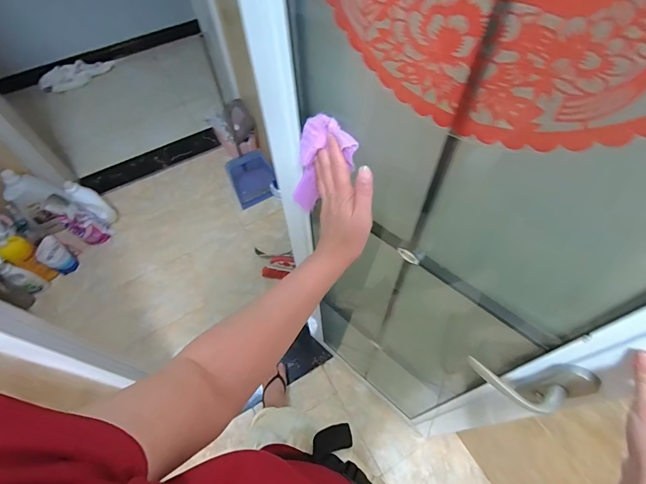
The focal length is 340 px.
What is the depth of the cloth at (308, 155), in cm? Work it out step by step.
Opposite edges: (330, 116), (308, 212)
Physical span ≈ 13.2 cm
Span in the image = √((330 − 308)² + (212 − 116)²) = 98 px
Distance from the camera = focal length × physical span ÷ span in the image = 340 × 13.2 ÷ 98 = 45.8 cm
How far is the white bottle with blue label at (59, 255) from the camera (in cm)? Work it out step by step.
Opposite edges: (39, 243), (76, 270)
Physical span ≈ 20.4 cm
Span in the image = √((76 − 39)² + (270 − 243)²) = 46 px
Distance from the camera = focal length × physical span ÷ span in the image = 340 × 20.4 ÷ 46 = 150.8 cm
